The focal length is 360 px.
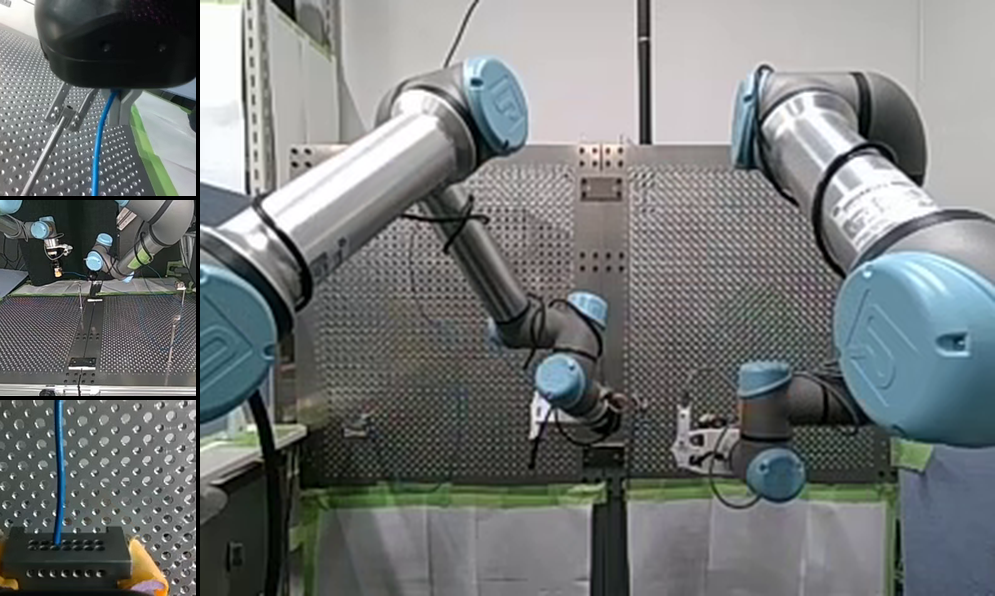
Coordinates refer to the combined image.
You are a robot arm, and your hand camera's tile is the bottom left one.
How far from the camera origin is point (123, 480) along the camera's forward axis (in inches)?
14.06

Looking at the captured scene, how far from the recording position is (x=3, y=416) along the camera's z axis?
0.331 metres

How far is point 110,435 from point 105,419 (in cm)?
1.5

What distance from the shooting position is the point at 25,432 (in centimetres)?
33.6

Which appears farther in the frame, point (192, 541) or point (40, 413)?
point (192, 541)

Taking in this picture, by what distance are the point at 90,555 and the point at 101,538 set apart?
1.1 cm

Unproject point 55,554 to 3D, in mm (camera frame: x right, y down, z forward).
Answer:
(-14, 19, 118)

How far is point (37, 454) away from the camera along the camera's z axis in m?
0.343

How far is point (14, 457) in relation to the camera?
34.3 centimetres

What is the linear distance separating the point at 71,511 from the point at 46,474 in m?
0.045

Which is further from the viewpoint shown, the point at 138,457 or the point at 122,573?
the point at 138,457

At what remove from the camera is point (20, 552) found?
119 mm

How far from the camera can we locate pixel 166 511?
364mm

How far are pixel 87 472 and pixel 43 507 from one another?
57 mm

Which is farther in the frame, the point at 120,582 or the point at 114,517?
the point at 114,517

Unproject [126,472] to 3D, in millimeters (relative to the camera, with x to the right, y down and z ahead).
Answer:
(27, -25, 351)

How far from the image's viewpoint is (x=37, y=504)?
358mm
